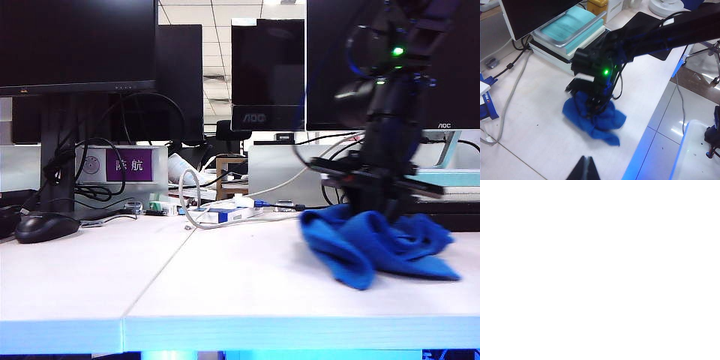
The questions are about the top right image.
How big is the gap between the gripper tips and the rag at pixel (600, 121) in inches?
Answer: The fingertips are 16.4in from the rag at pixel (600, 121).
